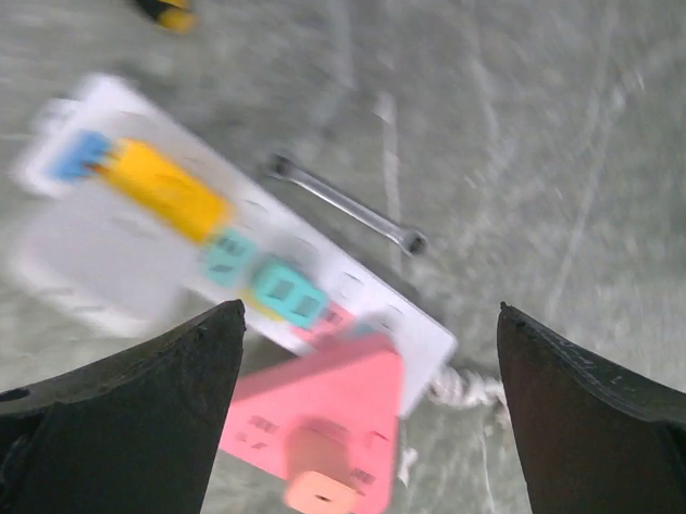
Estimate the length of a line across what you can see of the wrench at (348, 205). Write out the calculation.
Real size ≈ 13.9 cm
Opposite edges: (270, 161), (425, 249)
Size in the image = sqrt((425 - 270)^2 + (249 - 161)^2) = 178 px
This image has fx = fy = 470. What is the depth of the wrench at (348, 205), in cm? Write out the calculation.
Distance = focal length * real size / size in the image = 470 * 13.9 / 178 = 36.7 cm
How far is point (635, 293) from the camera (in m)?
0.48
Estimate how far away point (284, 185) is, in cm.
33.7
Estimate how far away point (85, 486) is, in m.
0.07
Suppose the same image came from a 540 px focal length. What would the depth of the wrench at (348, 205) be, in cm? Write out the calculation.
Distance = focal length * real size / size in the image = 540 * 13.9 / 178 = 42.2 cm
